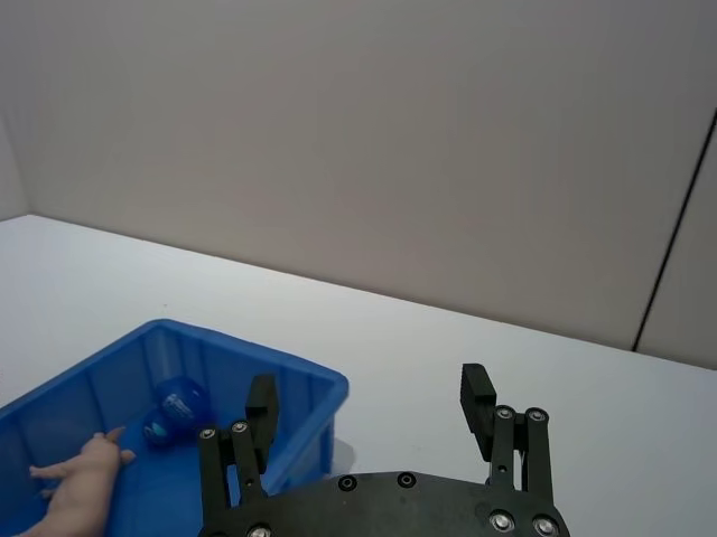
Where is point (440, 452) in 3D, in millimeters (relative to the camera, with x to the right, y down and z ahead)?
(65, 141, 337)

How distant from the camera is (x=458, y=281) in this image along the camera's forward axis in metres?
0.519

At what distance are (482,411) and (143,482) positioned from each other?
0.850 feet

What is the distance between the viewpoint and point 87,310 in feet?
1.663

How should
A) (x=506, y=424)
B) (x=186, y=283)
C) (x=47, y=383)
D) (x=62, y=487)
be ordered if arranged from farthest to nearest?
(x=186, y=283)
(x=47, y=383)
(x=62, y=487)
(x=506, y=424)

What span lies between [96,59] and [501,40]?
0.521m

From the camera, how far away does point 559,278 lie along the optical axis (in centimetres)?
47.2

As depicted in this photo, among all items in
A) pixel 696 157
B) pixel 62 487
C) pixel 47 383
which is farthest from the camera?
pixel 696 157

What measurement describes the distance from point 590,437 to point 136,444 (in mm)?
355

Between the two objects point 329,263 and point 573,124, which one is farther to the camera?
point 329,263

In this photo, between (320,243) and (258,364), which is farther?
(320,243)

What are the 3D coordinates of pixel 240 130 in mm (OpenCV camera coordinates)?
(-144, -173, 549)

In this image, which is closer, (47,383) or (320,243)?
(47,383)

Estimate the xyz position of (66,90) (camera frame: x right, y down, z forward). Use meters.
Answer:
(-0.417, -0.259, 0.630)

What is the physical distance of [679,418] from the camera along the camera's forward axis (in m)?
0.377

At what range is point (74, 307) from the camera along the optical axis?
1.684 feet

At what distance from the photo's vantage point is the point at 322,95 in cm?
49.2

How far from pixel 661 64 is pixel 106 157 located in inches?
27.14

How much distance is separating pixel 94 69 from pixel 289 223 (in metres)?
0.344

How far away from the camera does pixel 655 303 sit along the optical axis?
0.446m

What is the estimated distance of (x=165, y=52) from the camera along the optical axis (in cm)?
54.5

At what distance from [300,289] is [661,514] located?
40.7 cm

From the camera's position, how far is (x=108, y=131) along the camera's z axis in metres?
0.630
